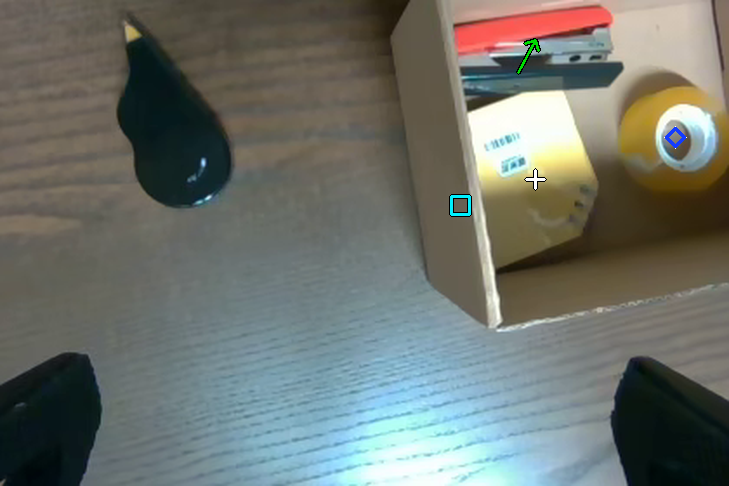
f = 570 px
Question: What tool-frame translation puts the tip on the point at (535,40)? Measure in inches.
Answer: right by 3.6, up by 0.6 and forward by 8.6

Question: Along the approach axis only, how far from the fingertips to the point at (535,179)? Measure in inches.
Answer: 7.6

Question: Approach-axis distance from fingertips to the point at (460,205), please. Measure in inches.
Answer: 4.7

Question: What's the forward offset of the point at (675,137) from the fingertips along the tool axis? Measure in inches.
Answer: 8.4

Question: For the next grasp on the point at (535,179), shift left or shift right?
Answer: right

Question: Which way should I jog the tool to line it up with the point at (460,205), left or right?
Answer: right

